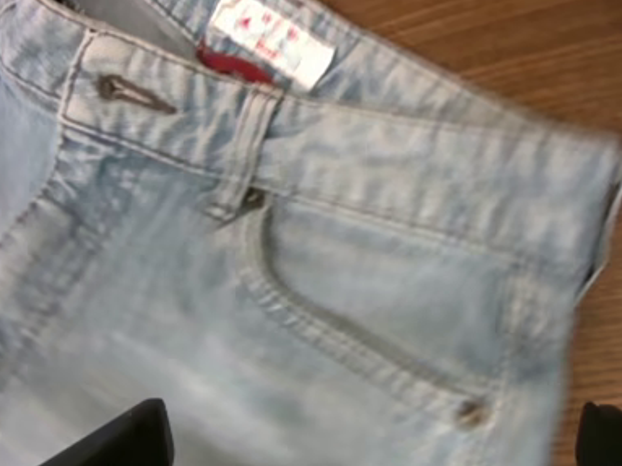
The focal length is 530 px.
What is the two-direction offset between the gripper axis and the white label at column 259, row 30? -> left 5.2 centimetres; up 5.8 centimetres
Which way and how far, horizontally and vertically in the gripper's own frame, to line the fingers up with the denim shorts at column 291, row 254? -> left 3.8 centimetres; down 2.3 centimetres
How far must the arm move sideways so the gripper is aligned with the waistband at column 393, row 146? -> right 0.2 centimetres
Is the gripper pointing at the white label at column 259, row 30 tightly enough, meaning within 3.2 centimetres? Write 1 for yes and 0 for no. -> 0
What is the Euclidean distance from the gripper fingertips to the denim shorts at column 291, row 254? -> ~12.4 centimetres
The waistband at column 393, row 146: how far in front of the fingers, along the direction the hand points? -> ~12.2 centimetres
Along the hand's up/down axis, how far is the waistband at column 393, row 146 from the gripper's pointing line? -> up 1.9 centimetres
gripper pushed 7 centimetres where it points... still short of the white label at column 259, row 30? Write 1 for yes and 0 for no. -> 1
